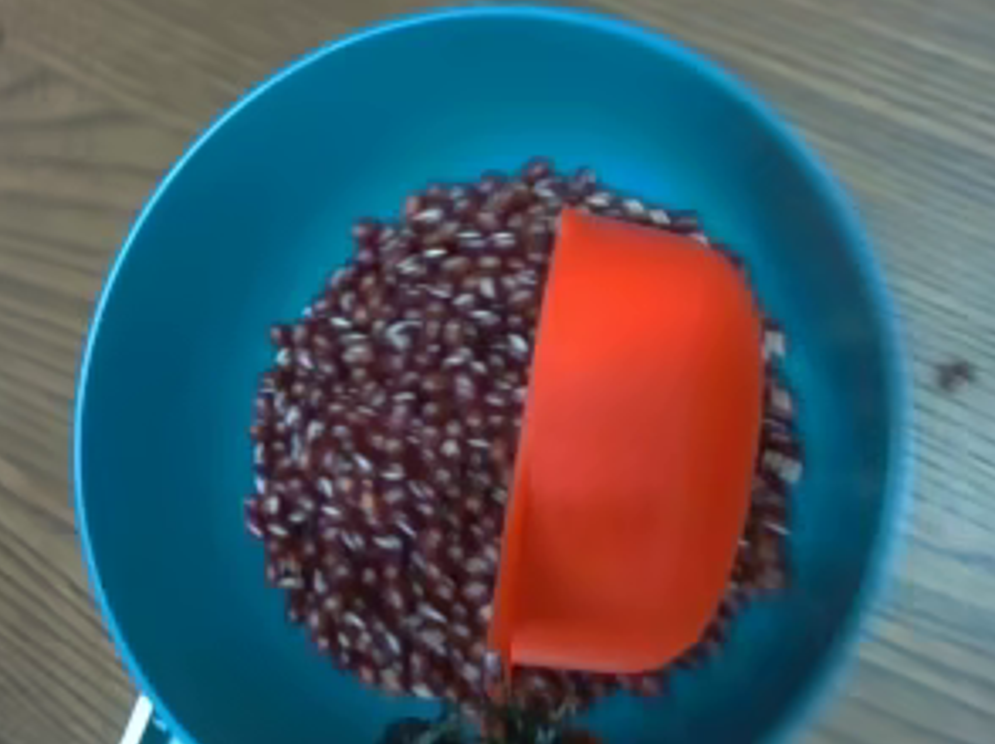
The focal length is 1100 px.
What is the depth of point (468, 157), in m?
0.26
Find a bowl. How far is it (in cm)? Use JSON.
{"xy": [184, 316], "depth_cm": 25.5}
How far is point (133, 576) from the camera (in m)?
0.24
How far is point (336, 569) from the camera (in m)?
0.26
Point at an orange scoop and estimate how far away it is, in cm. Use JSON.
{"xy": [631, 448], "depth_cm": 12.4}
